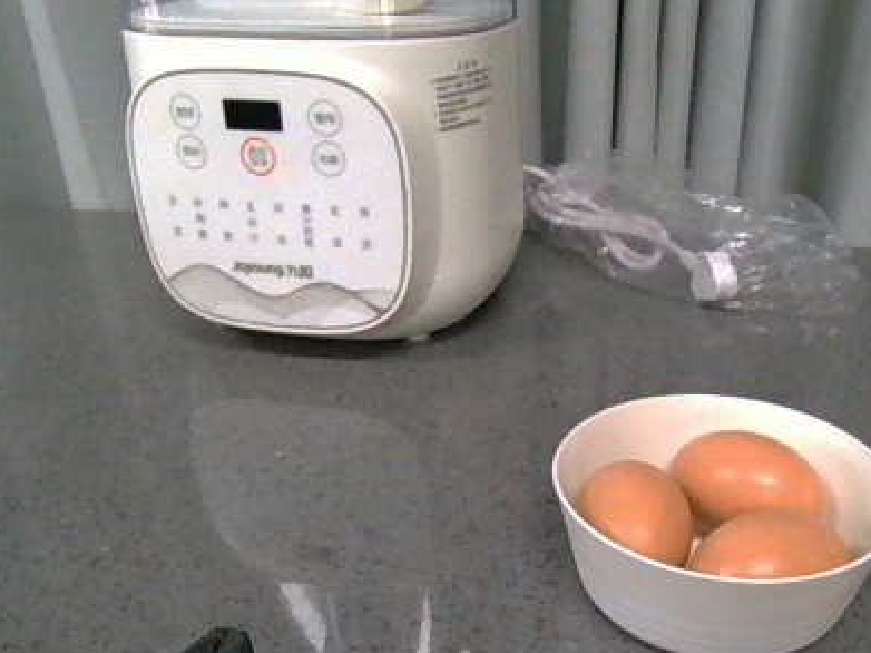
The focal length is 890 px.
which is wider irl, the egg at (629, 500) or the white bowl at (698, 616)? The white bowl.
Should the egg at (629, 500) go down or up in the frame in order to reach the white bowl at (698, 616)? Down.
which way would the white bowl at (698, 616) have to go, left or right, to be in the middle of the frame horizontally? Left.
